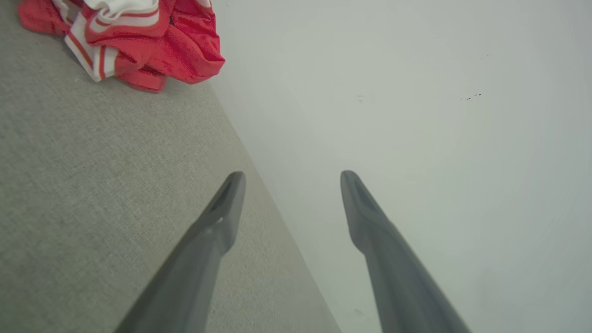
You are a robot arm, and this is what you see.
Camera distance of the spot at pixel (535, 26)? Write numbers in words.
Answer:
five hundred sixteen millimetres
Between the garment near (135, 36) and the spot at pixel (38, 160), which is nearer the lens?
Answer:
the spot at pixel (38, 160)
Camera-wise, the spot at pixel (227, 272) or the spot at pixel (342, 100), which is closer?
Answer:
the spot at pixel (227, 272)
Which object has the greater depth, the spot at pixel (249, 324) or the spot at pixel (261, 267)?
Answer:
the spot at pixel (261, 267)
